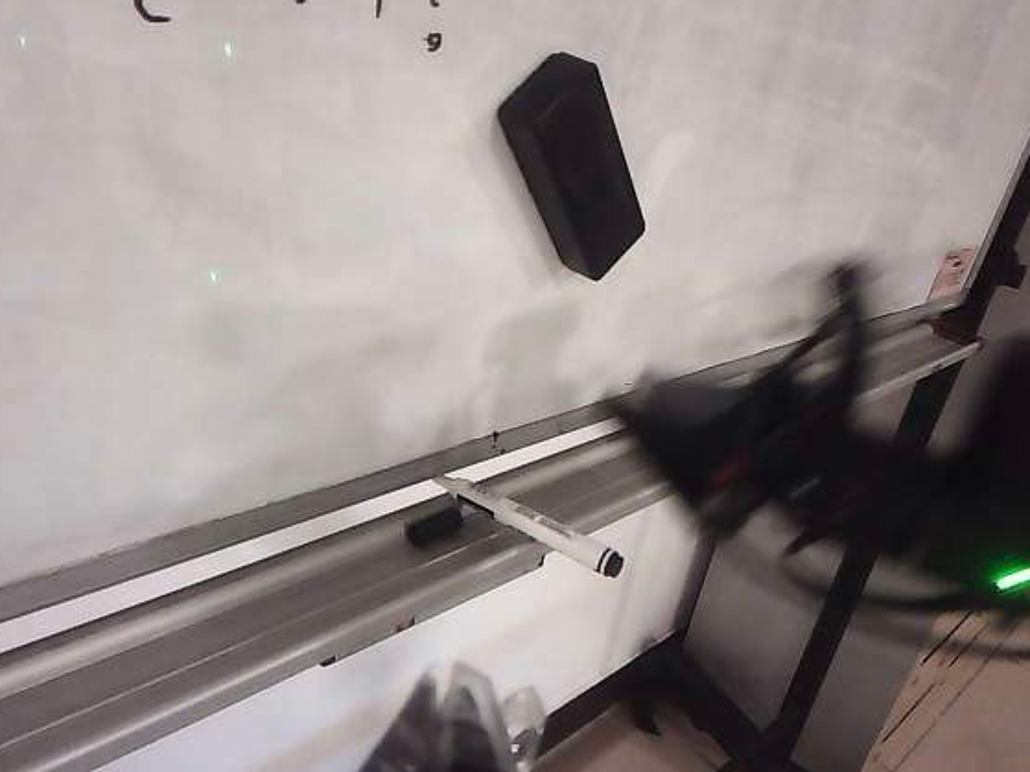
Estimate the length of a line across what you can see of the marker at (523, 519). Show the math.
Physical size ≈ 12.1 cm
Opposite edges: (439, 477), (620, 568)
Apparent size = √((620 - 439)² + (568 - 477)²) = 203 px
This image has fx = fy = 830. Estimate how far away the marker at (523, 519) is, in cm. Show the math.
Depth = focal length · physical size / apparent size = 830 · 12.1 / 203 = 49.5 cm
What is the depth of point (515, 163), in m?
0.43
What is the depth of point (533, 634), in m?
1.25
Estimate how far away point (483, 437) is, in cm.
53.0
